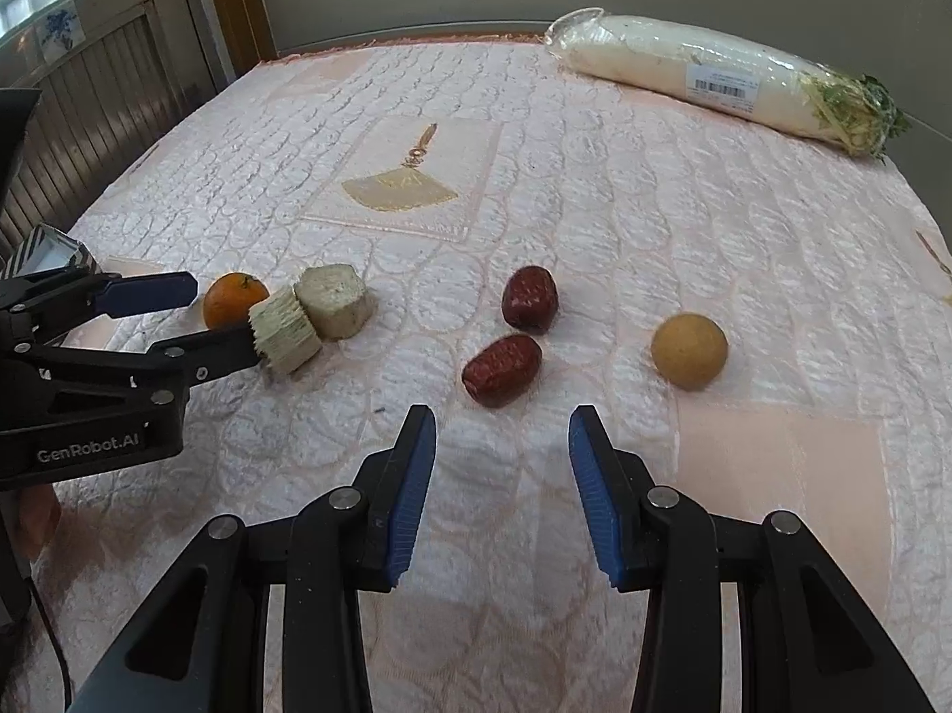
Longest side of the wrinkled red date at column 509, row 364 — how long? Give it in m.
Measured end to end, the wrinkled red date at column 509, row 364 is approximately 0.029m.
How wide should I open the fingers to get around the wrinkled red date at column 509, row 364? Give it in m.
For the wrinkled red date at column 509, row 364, the width is 0.020m.
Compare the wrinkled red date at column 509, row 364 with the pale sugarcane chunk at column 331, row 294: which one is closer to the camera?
Of the wrinkled red date at column 509, row 364 and the pale sugarcane chunk at column 331, row 294, the one in front from the camera's view is the wrinkled red date.
